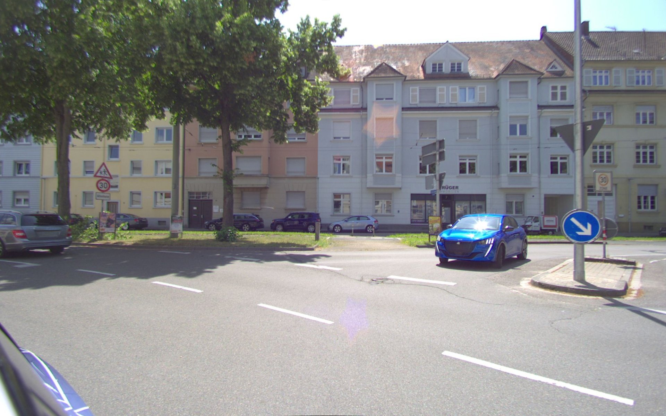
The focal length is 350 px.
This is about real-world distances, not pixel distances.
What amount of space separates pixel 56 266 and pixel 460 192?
29.4 metres

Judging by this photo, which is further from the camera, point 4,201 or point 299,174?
point 4,201

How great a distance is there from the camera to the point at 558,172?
30.5 meters

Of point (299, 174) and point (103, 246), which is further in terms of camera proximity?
point (299, 174)

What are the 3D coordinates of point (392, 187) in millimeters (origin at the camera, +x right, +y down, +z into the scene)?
(5907, -1684, 31493)

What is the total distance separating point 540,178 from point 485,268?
26811 mm

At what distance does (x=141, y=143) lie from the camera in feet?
110

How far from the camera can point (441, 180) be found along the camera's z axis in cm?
1594

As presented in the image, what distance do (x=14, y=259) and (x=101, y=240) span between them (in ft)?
14.9

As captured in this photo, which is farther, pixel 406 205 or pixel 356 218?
pixel 406 205

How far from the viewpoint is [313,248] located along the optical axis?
42.5ft

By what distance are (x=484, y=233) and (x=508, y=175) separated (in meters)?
24.2

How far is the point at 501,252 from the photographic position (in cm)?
902

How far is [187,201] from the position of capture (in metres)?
33.1

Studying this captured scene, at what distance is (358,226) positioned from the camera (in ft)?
89.6

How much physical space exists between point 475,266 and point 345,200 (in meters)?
29.7

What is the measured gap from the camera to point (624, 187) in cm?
3001

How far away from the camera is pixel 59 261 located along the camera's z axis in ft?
32.1

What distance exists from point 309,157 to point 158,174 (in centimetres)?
1480

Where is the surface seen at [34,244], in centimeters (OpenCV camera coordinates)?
(-835, 103, 986)

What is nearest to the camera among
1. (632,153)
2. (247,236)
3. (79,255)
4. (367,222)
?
(79,255)

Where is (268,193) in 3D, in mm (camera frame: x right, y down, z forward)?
(-5562, -1201, 32348)

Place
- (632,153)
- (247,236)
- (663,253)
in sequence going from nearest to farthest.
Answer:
(663,253) < (247,236) < (632,153)
